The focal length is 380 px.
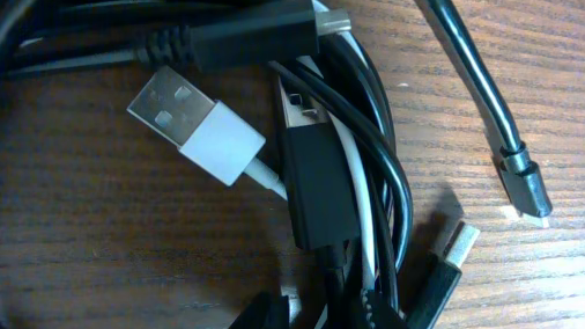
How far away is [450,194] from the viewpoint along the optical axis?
10.7 centimetres

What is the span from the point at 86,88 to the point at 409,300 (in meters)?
0.099

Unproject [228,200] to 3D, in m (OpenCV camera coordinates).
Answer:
(-0.015, 0.009, 0.090)

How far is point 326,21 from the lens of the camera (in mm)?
71

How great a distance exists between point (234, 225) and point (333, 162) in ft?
0.094

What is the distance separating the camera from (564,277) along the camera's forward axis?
0.127 meters

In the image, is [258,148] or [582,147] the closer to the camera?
[258,148]

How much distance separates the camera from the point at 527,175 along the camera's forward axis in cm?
10.3

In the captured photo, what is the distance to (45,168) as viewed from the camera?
0.257 ft

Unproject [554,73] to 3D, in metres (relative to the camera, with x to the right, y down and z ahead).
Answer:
(0.079, -0.028, 0.109)

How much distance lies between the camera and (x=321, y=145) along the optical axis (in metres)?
0.083

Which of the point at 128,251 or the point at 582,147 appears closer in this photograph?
the point at 128,251

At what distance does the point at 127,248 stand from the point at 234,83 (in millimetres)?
44

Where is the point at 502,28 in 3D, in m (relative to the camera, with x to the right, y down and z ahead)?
(0.058, -0.038, 0.101)

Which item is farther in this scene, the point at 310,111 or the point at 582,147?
the point at 582,147

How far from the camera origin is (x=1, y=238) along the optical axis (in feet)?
0.258

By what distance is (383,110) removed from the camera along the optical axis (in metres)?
0.085

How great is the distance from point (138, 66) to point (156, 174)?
2.3cm

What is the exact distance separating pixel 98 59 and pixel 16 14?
13 mm

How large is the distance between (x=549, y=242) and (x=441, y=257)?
1.83 inches

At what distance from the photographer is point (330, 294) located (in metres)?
0.089
